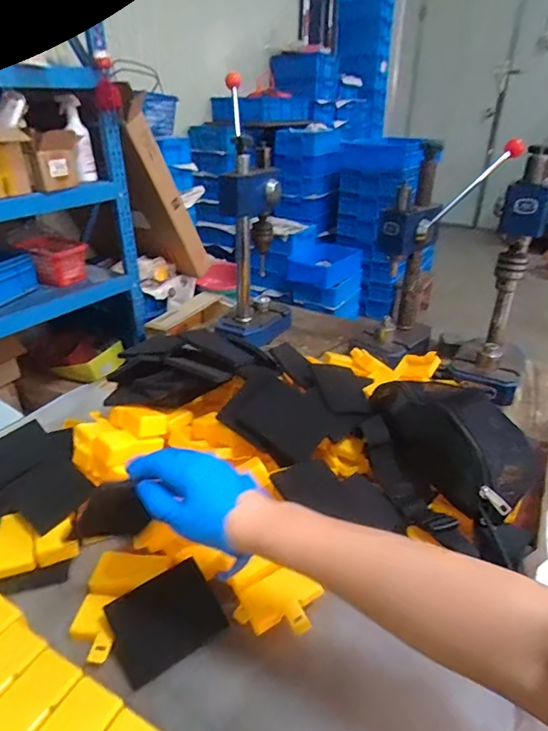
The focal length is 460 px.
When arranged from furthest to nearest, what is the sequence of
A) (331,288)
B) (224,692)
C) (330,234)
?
(330,234)
(331,288)
(224,692)

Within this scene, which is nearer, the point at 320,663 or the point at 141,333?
the point at 320,663

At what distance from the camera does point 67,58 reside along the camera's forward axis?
120.8cm

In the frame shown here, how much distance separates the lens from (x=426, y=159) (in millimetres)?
856

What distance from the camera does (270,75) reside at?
2503mm

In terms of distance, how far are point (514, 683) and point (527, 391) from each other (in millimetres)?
694

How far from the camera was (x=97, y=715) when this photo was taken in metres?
0.342

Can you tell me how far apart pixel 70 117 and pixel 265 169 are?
2.266 feet

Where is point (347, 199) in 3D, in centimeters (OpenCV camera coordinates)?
(36.4, -82.1, 229.6)

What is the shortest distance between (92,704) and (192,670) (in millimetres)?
114

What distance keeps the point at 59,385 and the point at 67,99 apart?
0.992m

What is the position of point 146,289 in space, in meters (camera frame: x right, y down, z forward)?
(-0.458, -0.273, 1.674)

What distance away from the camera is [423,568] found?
1.059 ft

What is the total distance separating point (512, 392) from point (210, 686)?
27.44 inches

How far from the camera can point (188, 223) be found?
163.6 centimetres

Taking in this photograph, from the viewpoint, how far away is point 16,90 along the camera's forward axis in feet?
3.713

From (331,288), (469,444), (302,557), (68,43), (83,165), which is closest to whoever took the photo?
(302,557)

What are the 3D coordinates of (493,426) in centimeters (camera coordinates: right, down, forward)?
(29.5, 8.2, 62.4)

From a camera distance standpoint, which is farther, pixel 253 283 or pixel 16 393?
pixel 253 283

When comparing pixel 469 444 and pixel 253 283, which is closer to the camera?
pixel 469 444

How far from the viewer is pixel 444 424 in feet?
1.914

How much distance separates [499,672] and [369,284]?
7.299ft

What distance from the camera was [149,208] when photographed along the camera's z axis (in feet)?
5.164
